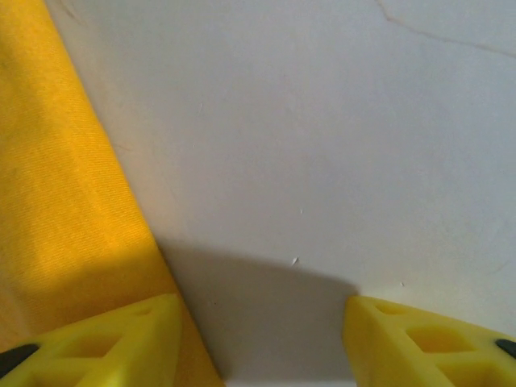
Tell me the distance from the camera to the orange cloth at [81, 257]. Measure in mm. 91 millimetres
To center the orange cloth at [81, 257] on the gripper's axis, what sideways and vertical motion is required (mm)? 53 millimetres to the left / 16 millimetres up
